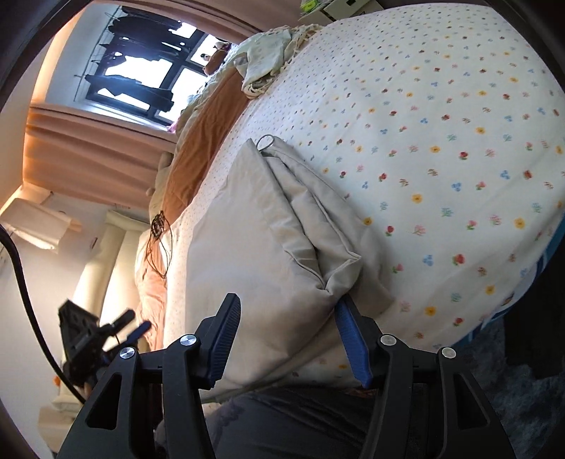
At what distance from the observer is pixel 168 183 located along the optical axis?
98.4cm

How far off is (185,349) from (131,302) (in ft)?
5.281

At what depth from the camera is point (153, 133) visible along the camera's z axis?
1.309 meters

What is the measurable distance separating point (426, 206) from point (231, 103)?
93.2 centimetres

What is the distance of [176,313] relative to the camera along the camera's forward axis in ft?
2.089

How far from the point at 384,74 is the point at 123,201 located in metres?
2.202

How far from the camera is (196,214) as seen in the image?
78.2cm

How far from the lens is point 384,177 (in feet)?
0.521

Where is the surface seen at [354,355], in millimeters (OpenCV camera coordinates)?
(29, 48, 81)

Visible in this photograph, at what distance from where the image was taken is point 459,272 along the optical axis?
0.327 feet

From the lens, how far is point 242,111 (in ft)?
2.399

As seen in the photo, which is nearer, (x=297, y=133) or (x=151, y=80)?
(x=297, y=133)

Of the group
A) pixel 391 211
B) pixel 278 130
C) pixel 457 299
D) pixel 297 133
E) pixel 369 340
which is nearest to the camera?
pixel 369 340

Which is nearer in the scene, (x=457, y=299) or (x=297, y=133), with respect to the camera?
(x=457, y=299)

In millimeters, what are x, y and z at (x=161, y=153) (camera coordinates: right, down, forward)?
(-1048, -748, 1499)

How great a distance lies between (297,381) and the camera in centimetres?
16.9

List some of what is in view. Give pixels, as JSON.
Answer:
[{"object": "window", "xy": [141, 71]}, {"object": "small metal ring", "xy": [265, 141]}]

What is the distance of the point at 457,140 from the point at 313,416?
0.231 metres
